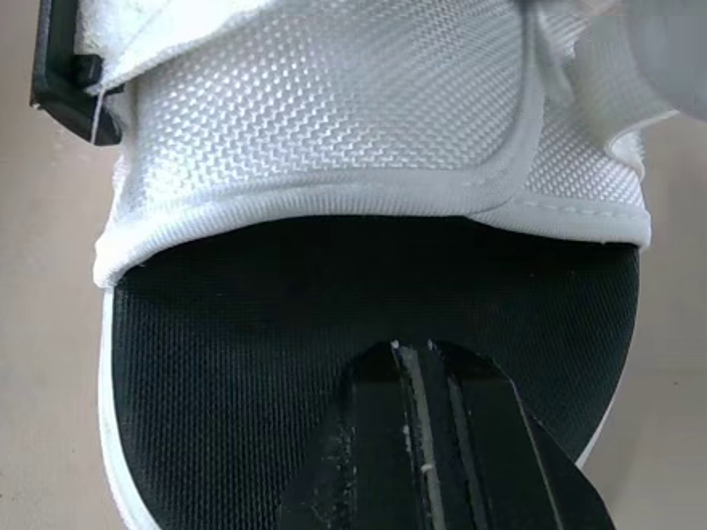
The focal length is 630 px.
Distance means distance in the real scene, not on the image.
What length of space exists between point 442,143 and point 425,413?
4.5 centimetres

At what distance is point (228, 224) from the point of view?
0.089m

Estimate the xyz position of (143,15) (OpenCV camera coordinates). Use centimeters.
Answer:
(-2.9, -3.5, 8.9)

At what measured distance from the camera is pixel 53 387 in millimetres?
116

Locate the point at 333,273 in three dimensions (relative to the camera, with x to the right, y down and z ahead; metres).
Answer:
(-0.004, 0.002, 0.104)

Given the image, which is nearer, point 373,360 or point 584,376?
point 373,360

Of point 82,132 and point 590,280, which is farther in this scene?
point 590,280

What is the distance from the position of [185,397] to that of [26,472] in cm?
4.1

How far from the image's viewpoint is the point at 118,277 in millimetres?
97

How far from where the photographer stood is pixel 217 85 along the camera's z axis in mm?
90

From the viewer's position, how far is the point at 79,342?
120 millimetres

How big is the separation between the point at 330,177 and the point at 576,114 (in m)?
0.054

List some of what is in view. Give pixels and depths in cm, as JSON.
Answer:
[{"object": "sandal", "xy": [328, 122], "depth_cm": 9.0}]

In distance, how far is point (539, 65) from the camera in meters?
0.110

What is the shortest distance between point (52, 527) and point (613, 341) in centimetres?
10.6

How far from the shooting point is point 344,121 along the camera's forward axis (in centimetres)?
9.1

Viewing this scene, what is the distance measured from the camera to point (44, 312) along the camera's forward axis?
123mm
